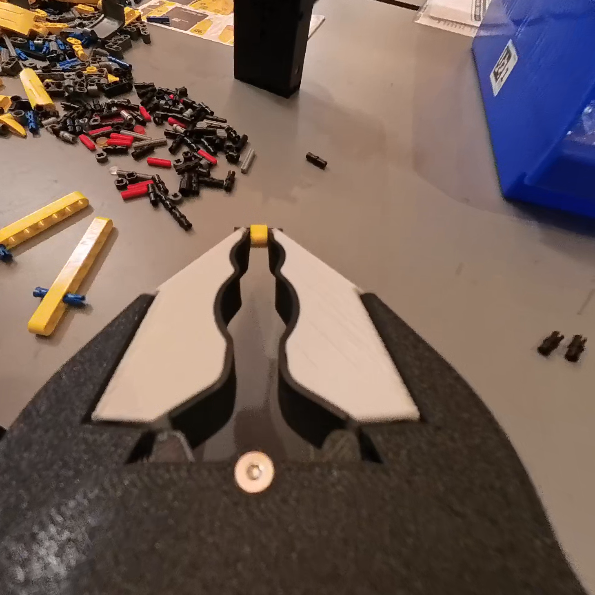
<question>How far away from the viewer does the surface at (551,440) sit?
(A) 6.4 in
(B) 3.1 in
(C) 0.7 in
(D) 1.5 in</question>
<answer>A</answer>
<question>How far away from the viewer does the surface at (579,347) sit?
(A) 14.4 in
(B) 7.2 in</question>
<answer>B</answer>
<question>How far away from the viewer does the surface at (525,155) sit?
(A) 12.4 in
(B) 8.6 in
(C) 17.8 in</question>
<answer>B</answer>
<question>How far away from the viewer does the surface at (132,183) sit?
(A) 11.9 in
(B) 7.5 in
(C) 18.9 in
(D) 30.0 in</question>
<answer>B</answer>
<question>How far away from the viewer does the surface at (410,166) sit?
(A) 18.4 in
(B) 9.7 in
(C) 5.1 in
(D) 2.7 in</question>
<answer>B</answer>
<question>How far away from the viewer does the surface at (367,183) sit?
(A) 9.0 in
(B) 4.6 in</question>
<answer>A</answer>
